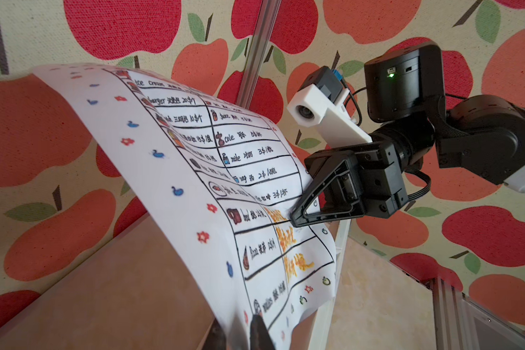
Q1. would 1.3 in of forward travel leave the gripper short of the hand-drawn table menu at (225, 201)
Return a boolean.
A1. True

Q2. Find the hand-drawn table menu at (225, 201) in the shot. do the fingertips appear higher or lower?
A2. Lower

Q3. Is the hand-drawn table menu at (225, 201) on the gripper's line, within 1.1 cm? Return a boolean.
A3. False

